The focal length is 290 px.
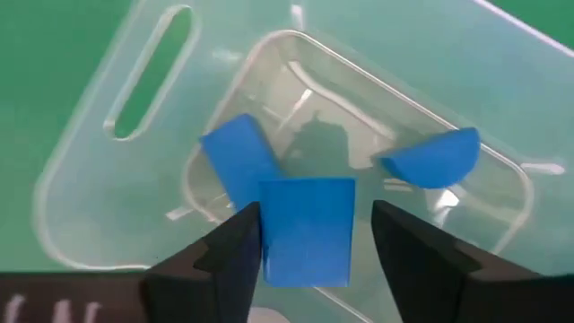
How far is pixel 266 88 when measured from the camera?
0.577ft

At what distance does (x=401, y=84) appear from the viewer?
0.17 meters

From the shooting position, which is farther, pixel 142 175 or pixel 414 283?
pixel 142 175

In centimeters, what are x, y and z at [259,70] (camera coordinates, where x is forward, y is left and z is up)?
(17.5, 1.7, 5.6)

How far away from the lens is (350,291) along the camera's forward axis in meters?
0.18

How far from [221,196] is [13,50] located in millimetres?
172

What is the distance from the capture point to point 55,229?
0.651 ft

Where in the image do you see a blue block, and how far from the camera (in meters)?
[307,231], 0.104 meters

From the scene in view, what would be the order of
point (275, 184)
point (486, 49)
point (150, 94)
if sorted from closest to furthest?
point (275, 184) < point (486, 49) < point (150, 94)

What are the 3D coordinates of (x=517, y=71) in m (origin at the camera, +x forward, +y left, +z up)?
(0.160, -0.128, 0.051)

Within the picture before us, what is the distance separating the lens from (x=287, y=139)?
0.18 m

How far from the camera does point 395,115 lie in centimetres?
16.9

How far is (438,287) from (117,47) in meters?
0.21

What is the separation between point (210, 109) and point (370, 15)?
0.11 m

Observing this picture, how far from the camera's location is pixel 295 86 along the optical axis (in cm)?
17.4

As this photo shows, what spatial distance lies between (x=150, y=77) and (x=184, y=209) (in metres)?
0.09

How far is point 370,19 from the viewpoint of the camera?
16.7 cm

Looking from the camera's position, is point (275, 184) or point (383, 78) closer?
point (275, 184)
